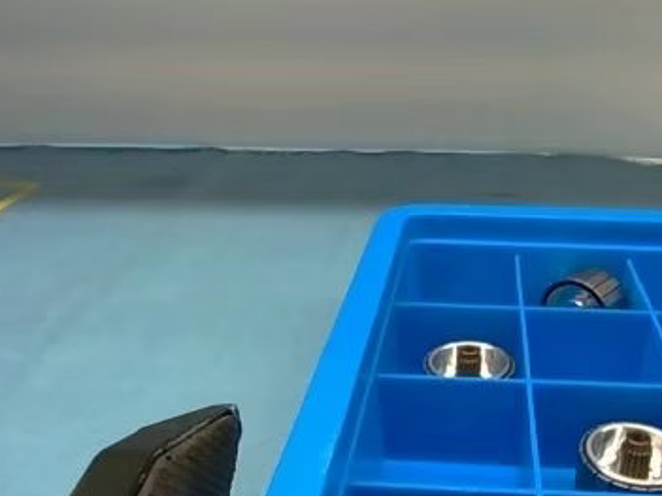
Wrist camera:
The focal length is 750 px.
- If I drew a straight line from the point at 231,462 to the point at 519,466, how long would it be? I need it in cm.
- 15.8 cm
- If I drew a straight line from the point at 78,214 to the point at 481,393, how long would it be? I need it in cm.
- 35.8 cm
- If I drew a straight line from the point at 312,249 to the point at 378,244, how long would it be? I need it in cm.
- 15.1 cm
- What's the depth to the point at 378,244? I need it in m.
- 0.304 m
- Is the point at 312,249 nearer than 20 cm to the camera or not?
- no
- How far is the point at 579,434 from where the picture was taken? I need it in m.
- 0.233 m
